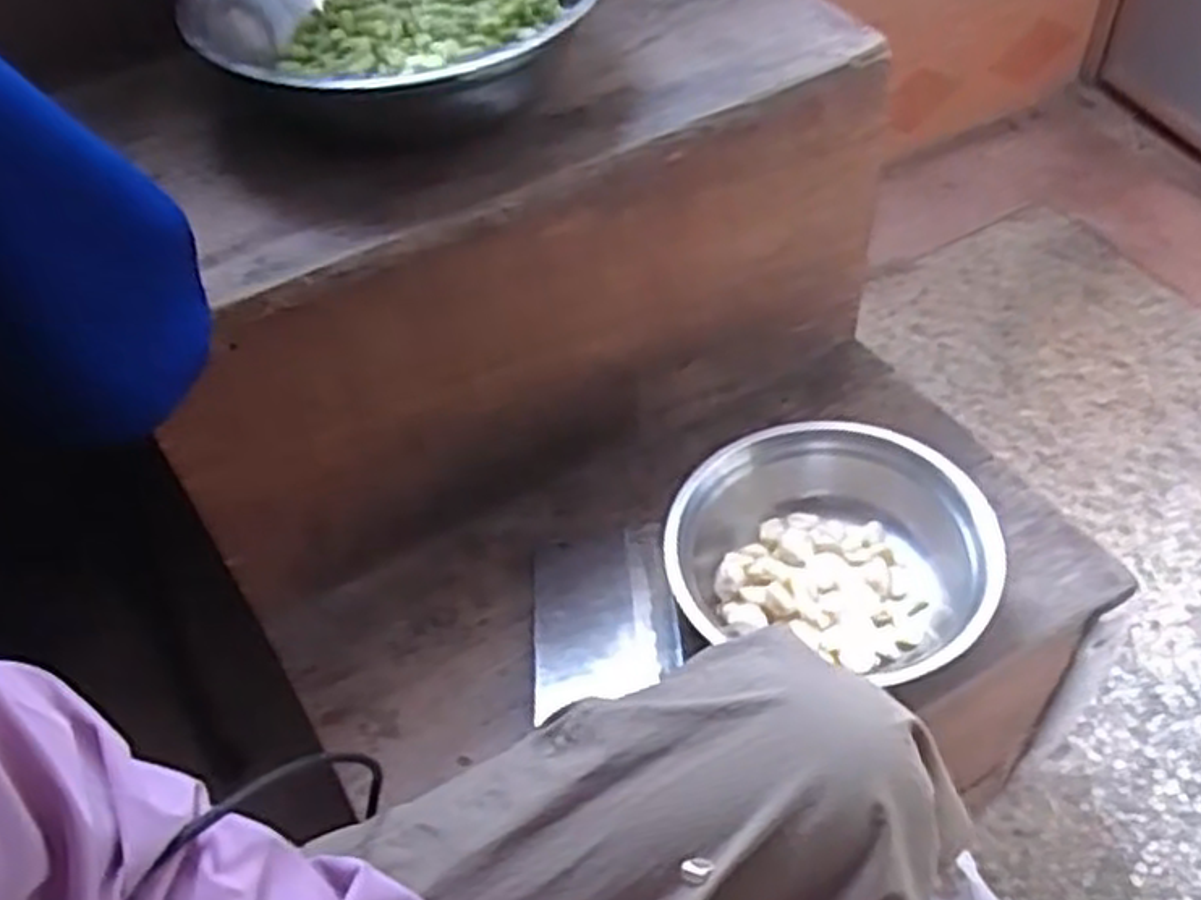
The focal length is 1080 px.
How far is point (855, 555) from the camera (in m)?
0.665
